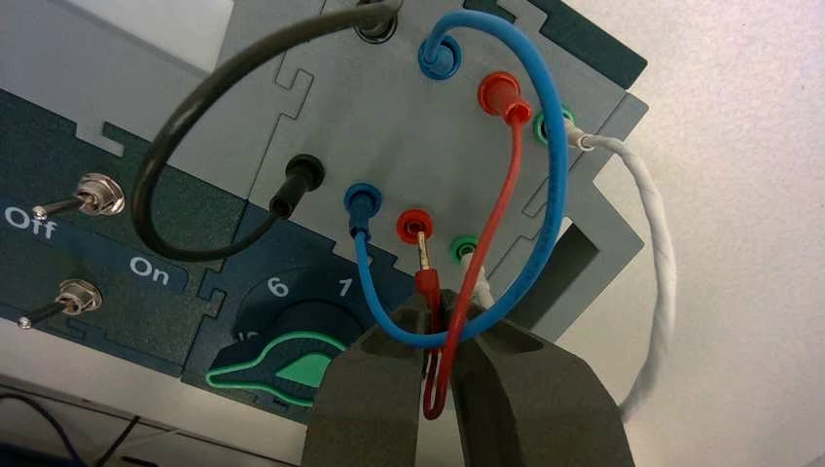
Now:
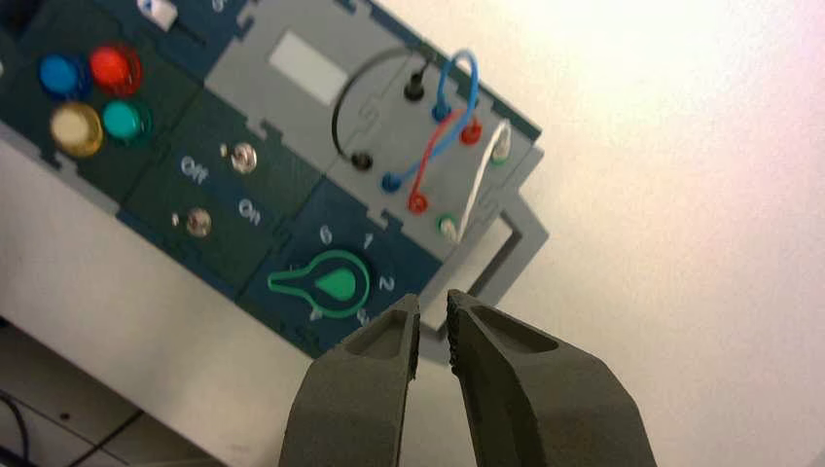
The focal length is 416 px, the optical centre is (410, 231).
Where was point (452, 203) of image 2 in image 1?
[477, 219]
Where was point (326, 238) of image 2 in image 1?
[280, 292]
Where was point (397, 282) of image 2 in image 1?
hidden
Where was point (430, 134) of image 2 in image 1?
[422, 104]
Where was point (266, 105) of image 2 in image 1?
[92, 95]
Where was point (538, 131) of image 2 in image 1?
[640, 61]
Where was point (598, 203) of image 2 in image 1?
[704, 121]
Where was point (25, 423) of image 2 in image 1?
[48, 411]
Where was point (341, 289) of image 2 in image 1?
[317, 376]
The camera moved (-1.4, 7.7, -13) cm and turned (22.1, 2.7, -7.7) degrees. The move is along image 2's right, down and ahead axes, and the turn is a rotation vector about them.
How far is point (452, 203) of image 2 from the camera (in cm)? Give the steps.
Match in image 1: (477, 219)
Lens distortion: small
Corrected for the turn = (477, 219) rotated by (-22.1, -2.7, 7.7) degrees = (451, 394)
Parallax in y = 394 - 203 = 191 px
Pixels from centre = 394 - 231 = 163 px
Depth = (focal length × move down - pixels from centre × move ahead) / parallax = (416 × 7.7 - 163 × (-13)) / 191 = (3203.2 - (-2119)) / 191 = 5322.2 / 191 = 27.9 cm
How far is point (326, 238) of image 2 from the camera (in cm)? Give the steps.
Match in image 1: (280, 292)
Lens distortion: small
Corrected for the turn = (280, 292) rotated by (-22.1, -2.7, 7.7) degrees = (218, 454)
Parallax in y = 454 - 238 = 216 px
Pixels from centre = 454 - 231 = 223 px
Depth = (focal length × move down - pixels from centre × move ahead) / parallax = (416 × 7.7 - 223 × (-13)) / 216 = (3203.2 - (-2899)) / 216 = 6102.2 / 216 = 28.3 cm
